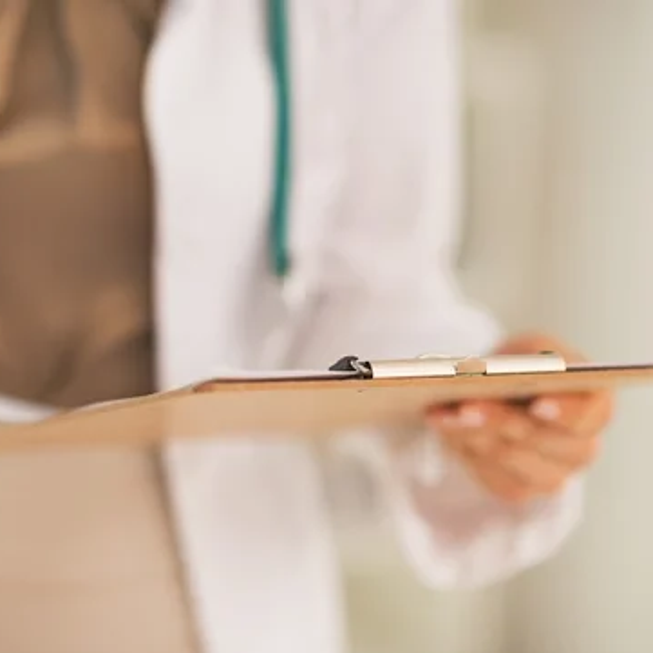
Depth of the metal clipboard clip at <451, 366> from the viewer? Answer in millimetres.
It's about 711 mm away.

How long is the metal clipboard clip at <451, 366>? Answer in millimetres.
Probably 100 mm.

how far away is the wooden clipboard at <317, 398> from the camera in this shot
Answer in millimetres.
Estimated at 750 mm.

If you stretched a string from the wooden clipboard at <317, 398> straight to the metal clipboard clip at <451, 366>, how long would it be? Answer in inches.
Just about 2.7 in.

